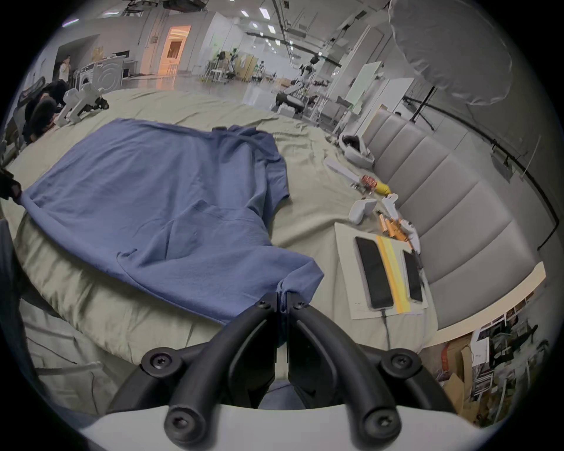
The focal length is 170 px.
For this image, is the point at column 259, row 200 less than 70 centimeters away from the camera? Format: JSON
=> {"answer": true}
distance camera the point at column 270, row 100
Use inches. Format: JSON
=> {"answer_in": 139.5}
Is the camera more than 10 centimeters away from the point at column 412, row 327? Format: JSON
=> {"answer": true}
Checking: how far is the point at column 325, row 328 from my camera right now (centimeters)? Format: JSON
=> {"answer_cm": 6.4}
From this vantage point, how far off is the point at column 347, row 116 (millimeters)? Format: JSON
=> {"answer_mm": 3302}
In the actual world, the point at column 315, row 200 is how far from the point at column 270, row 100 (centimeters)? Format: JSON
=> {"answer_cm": 449.6}
